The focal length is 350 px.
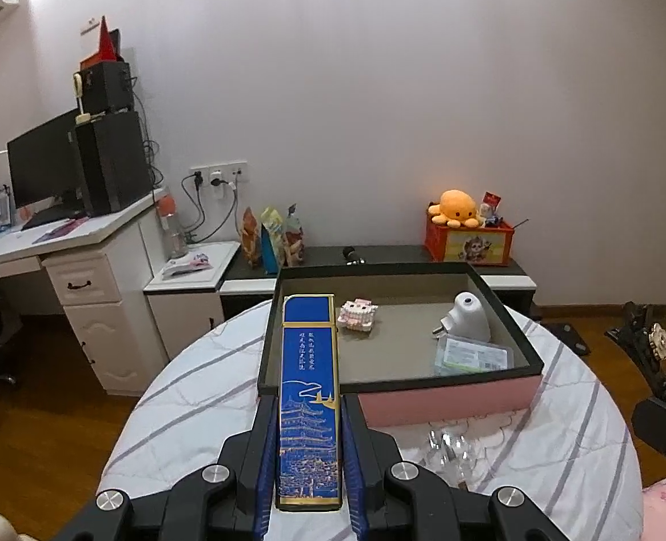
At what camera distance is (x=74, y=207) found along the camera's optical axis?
1.191m

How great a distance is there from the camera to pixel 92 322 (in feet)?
3.457

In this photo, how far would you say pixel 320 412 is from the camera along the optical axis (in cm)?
10.5

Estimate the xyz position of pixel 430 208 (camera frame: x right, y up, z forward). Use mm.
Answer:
(379, 248, 1330)

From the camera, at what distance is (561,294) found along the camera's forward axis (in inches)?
63.86

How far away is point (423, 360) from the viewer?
1.278 feet

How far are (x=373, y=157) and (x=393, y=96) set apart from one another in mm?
269

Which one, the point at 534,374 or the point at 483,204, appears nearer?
the point at 534,374

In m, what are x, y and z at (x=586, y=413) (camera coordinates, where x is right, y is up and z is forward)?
(0.287, -0.145, 0.291)

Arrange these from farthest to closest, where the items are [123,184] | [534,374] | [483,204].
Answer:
[483,204], [123,184], [534,374]

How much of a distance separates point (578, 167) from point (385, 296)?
147.3cm

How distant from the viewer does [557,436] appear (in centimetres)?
27.4

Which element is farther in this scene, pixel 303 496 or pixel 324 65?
pixel 324 65

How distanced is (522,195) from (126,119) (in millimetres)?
1672

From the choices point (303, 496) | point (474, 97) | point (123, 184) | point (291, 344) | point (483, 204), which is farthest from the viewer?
point (483, 204)

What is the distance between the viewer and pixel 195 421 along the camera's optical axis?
12.38 inches

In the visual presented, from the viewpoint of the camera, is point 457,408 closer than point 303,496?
No

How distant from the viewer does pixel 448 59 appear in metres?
1.169

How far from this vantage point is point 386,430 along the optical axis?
307mm

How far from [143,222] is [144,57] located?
0.734 meters

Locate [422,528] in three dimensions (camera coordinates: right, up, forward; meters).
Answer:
(0.020, -0.051, 0.056)

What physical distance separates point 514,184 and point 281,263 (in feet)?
3.497

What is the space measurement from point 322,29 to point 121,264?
113.3cm
